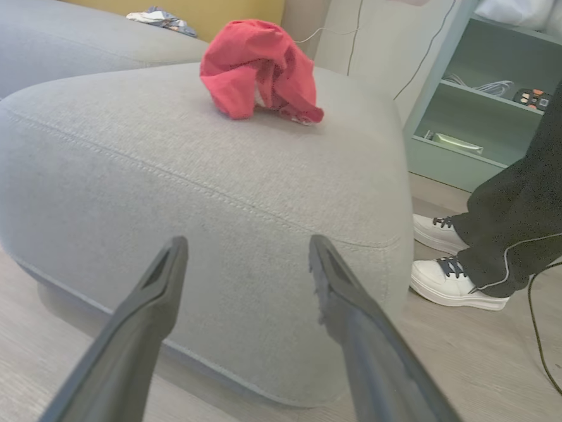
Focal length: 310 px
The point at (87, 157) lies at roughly 31 cm from the camera.
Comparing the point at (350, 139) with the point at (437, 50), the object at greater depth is the point at (437, 50).
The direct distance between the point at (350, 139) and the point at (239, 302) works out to 27 cm.
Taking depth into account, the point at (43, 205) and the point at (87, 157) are 10 cm apart.
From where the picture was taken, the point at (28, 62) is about 78 cm away.
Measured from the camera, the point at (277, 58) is 34 cm away.
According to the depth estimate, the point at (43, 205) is 34 cm from the camera.
